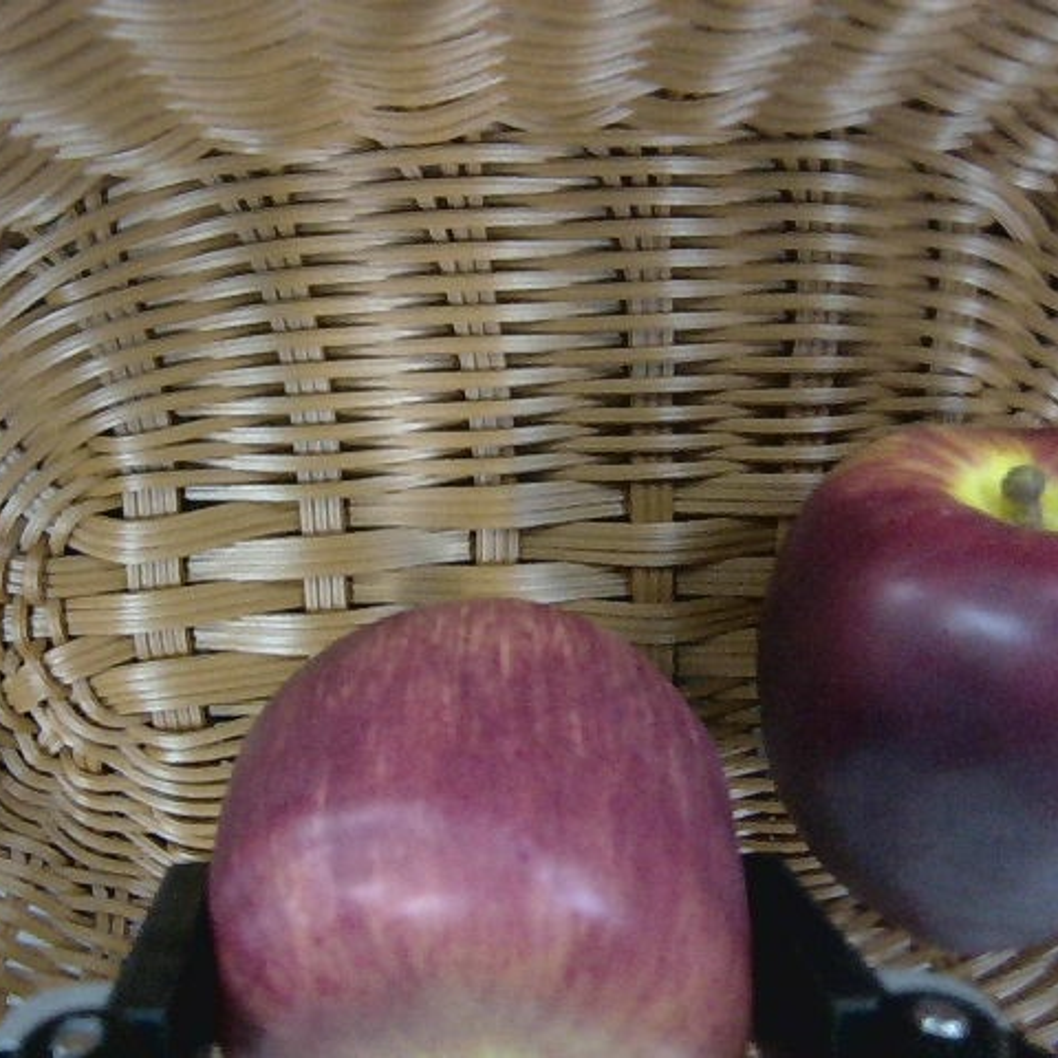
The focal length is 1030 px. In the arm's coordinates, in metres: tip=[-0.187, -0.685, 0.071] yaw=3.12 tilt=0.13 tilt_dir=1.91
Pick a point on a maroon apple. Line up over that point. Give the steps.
Maroon apple: at (474, 854)
Spot straight below the gripper: (437, 736)
Gap right in the image ≈ -0.005 m, after correcting for the viewing angle (in raw pixels, the point is right of the landing spot)
Gap up in the image ≈ 0.030 m, after correcting for the viewing angle (in raw pixels, the point is below the landing spot)
Image right, in the arm's axes = (cos(yaw), sin(yaw)) = (cos(3.12), sin(3.12)) = (-1.000, 0.022)
Image up, in the arm's axes = (-sin(yaw), cos(yaw)) = (-0.022, -1.000)
Move = gap right × image right + gap up × image up = -0.005 × (-1.000, 0.022) + 0.030 × (-0.022, -1.000) = (0.004, -0.030) m
Goal = tip + move = (-0.187, -0.685) + (0.004, -0.030) = (-0.183, -0.715) m
Distance to move = √(0.004² + (-0.030)²) = 0.030 m
Lined up before the move (within 0.02 m)? 0.030 ≥ 0.02, so no
